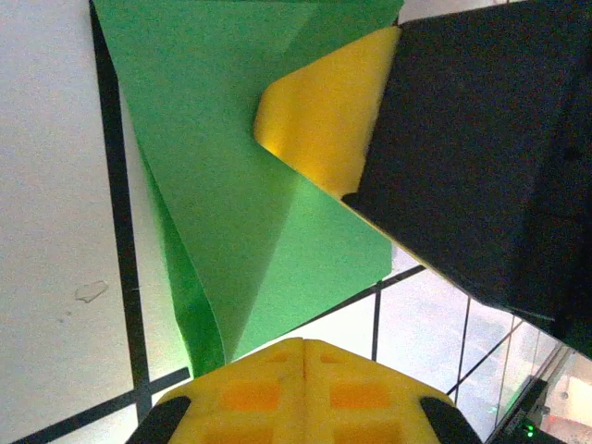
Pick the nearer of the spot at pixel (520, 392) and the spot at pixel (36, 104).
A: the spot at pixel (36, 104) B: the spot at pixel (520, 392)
A
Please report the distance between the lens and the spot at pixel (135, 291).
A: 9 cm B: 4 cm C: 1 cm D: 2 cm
A
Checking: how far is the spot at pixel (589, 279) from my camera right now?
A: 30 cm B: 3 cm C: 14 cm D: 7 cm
D
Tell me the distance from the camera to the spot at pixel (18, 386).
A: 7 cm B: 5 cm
A
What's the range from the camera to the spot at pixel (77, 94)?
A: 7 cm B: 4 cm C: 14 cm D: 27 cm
A
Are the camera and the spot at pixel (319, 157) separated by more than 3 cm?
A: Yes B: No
A
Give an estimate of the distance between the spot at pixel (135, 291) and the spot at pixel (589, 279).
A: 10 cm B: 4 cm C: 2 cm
A
